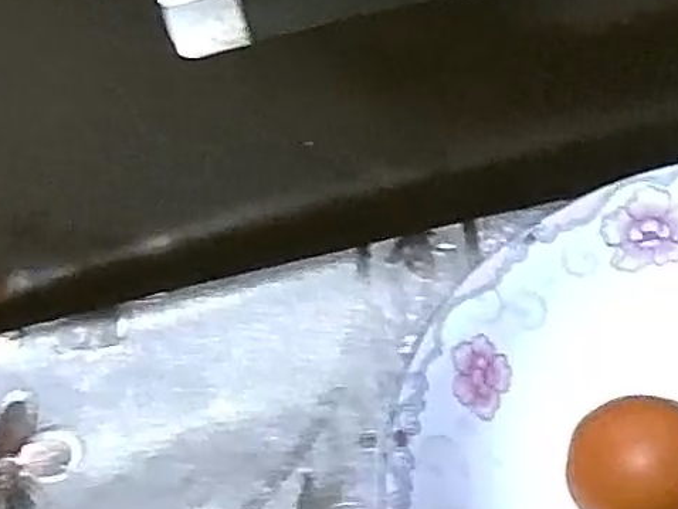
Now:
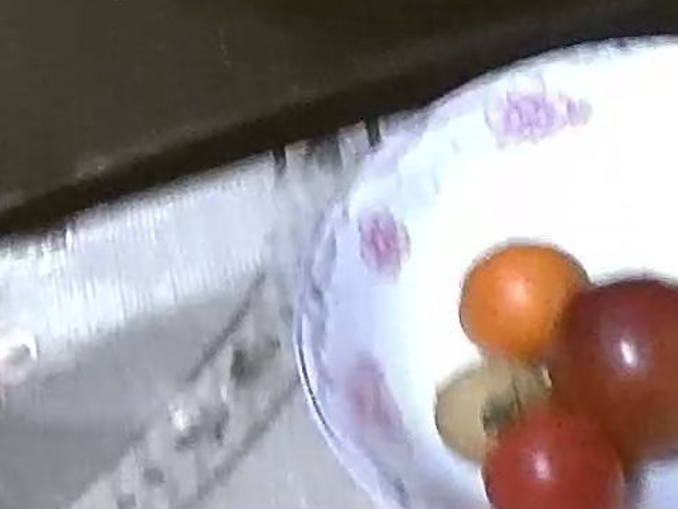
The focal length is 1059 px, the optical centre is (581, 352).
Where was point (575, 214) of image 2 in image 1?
out of view
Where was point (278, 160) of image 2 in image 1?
[362, 259]
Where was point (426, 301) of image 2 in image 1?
[526, 449]
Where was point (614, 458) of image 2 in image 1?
out of view
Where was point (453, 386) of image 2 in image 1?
out of view
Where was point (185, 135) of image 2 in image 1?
[257, 217]
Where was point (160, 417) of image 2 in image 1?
out of view
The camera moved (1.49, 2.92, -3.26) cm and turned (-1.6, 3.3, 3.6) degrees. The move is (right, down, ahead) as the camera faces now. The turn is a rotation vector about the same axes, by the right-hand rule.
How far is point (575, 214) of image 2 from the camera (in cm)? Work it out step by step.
Same point in image 1: out of view, so can't triangulate
Estimated depth ≈ 29.4 cm
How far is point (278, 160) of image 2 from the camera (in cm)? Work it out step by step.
Same point in image 1: (362, 259)
Lens distortion: too large to triangulate
Estimated depth ≈ 32.1 cm
